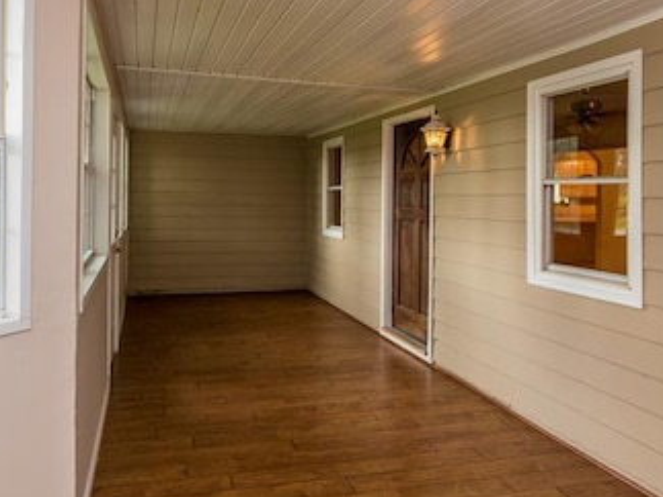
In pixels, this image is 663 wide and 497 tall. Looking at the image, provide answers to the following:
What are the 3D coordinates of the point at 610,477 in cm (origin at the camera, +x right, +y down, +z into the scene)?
(138, 113, 290)

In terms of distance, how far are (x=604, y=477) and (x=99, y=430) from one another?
2691mm

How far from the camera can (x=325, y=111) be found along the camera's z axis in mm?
5379

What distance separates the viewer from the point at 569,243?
323cm

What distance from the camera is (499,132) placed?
359cm

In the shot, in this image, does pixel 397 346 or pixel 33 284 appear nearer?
pixel 33 284

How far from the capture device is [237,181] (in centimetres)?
710

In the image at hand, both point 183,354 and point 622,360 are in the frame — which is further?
point 183,354

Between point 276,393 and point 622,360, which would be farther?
point 276,393

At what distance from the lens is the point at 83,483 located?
215 centimetres

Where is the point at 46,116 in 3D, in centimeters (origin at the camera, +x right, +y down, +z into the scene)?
(-97, -45, 155)

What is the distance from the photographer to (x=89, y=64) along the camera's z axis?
8.14 feet

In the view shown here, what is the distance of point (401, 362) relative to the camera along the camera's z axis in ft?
15.0

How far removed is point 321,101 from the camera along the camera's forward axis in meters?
4.78

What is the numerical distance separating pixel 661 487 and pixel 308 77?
10.3 feet

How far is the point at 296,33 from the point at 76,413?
85.0 inches

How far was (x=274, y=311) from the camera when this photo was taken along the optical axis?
6.27 m

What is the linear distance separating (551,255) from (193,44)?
2.59 metres

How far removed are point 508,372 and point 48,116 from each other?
3.21 meters

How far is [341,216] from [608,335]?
378 cm

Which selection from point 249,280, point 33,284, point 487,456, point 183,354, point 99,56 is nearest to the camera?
point 33,284

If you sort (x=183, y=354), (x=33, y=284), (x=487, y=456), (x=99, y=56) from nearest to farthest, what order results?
(x=33, y=284) < (x=99, y=56) < (x=487, y=456) < (x=183, y=354)

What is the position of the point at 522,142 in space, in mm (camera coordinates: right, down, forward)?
(1220, -718, 3383)
